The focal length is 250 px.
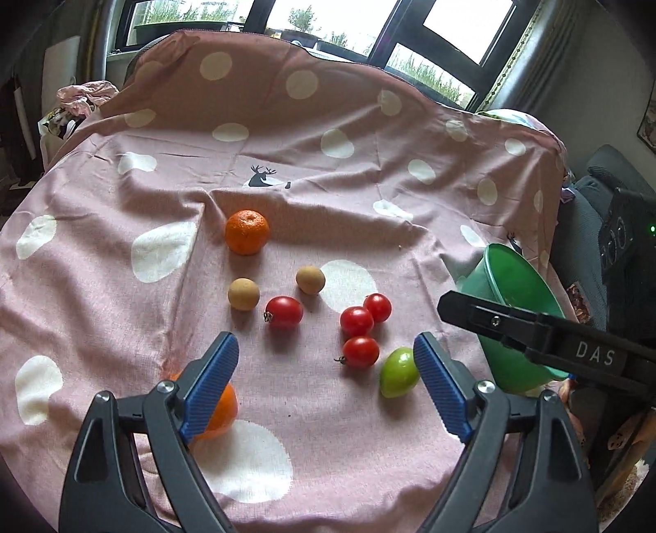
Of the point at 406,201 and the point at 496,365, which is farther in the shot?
the point at 406,201

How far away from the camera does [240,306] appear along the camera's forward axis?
0.191 m

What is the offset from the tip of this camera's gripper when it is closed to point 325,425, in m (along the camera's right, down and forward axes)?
(-0.003, 0.081, 0.029)

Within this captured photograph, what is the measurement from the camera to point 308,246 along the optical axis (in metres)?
0.275

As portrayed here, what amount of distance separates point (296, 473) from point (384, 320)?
156 mm

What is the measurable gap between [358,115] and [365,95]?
0.063 metres

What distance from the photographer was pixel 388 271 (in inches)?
11.41

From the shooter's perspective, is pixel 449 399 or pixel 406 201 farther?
pixel 406 201

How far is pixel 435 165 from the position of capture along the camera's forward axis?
50.9cm

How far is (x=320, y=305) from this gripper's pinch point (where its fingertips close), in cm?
10.3

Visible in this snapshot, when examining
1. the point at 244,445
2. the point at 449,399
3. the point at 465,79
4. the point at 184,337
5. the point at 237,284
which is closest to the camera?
the point at 449,399

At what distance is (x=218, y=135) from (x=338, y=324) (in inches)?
14.90

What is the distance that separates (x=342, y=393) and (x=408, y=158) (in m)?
0.484

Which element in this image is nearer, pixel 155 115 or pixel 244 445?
pixel 244 445

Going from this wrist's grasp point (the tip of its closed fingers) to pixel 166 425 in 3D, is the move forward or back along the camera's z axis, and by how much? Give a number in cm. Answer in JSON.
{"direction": "back", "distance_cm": 8.0}

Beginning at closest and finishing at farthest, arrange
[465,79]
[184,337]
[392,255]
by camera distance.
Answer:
[184,337] < [392,255] < [465,79]

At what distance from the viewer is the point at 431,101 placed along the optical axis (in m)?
0.516

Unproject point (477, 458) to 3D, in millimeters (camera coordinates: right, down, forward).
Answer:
(37, 47, 41)

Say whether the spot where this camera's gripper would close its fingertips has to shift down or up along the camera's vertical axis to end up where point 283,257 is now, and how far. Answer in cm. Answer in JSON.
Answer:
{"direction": "up", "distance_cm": 4.6}

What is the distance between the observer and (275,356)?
186 mm

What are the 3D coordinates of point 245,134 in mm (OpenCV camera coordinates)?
(-152, -243, 392)

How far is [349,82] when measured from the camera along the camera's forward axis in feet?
1.426

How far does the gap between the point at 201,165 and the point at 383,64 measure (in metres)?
1.084

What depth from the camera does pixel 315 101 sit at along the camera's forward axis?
1.418 ft

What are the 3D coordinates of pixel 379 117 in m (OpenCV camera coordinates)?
(0.109, -0.326, 0.467)

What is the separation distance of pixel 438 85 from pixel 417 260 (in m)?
1.369

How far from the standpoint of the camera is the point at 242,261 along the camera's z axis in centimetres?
23.3
